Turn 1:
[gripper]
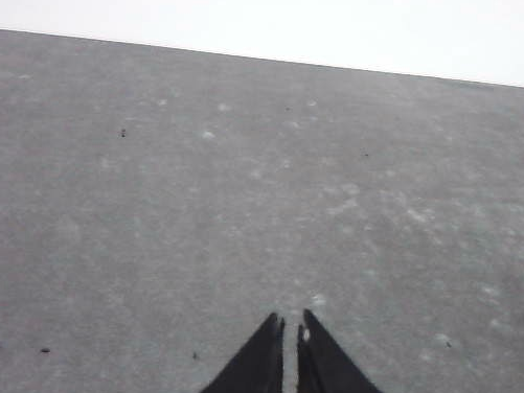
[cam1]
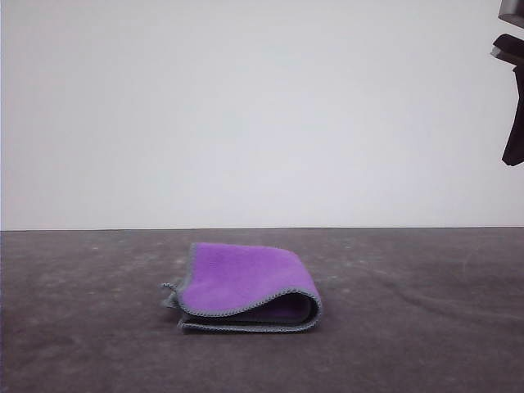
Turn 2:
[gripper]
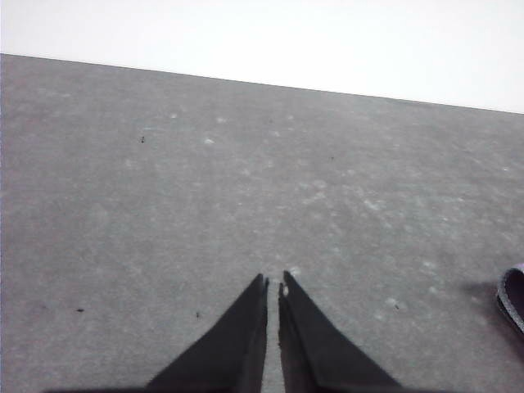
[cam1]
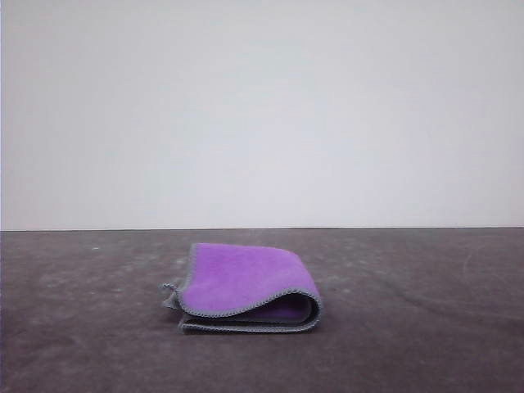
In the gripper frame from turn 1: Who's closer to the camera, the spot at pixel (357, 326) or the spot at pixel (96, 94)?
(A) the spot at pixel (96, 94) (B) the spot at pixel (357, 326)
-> (B) the spot at pixel (357, 326)
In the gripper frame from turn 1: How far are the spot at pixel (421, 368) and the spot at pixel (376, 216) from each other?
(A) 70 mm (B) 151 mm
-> (B) 151 mm
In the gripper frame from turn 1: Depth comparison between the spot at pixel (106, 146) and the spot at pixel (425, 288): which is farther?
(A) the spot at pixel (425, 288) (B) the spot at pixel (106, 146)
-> (B) the spot at pixel (106, 146)
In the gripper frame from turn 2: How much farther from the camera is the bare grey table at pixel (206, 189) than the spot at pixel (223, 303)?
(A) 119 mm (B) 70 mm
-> (A) 119 mm
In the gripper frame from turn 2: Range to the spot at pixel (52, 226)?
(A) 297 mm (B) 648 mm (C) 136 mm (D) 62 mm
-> (A) 297 mm
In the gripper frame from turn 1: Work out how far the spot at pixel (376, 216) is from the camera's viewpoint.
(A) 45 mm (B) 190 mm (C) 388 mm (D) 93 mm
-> (C) 388 mm
